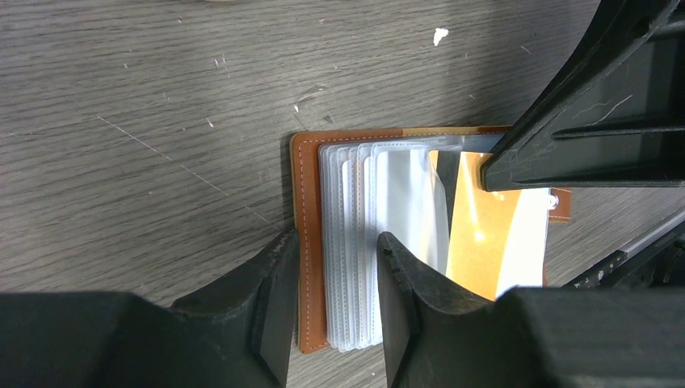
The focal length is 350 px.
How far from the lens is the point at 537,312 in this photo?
0.033 m

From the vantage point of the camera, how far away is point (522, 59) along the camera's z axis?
0.198 meters

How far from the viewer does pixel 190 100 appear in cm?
12.5

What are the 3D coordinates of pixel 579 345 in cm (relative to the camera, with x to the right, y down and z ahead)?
(2.1, 1.3, 3.1)

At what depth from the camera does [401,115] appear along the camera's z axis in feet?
0.551

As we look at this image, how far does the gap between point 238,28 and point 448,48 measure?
103 mm

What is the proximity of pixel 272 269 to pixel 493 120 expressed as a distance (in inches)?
6.28

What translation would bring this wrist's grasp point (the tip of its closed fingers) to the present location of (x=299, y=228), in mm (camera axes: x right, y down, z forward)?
(-16, -4, 2)

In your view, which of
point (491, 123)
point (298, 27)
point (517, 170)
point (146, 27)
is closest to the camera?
point (146, 27)

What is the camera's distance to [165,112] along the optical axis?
0.402 ft

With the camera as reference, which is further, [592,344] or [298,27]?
[298,27]

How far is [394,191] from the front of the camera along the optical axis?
15.0cm

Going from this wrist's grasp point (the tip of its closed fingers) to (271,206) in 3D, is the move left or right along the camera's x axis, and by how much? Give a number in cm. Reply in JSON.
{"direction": "left", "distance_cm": 2.7}

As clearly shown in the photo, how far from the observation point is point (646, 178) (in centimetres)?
14.6

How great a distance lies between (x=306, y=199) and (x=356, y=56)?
6.6 cm

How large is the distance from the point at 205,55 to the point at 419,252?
121 mm

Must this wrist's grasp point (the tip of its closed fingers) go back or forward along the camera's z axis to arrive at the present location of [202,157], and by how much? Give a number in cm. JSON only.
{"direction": "back", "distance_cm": 1.9}

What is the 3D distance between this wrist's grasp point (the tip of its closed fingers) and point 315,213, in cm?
1.4

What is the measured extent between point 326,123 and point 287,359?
0.093 meters

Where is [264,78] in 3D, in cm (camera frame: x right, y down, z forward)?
(-3.0, -4.6, 13.6)

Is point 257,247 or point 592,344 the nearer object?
point 592,344

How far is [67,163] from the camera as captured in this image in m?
0.112

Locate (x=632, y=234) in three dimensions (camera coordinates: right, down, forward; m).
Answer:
(0.254, 0.034, 0.303)

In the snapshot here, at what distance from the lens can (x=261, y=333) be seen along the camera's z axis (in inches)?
2.89

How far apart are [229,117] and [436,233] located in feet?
0.345

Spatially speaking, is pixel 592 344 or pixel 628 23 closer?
pixel 592 344

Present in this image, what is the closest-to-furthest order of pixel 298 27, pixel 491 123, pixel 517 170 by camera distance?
pixel 298 27, pixel 517 170, pixel 491 123
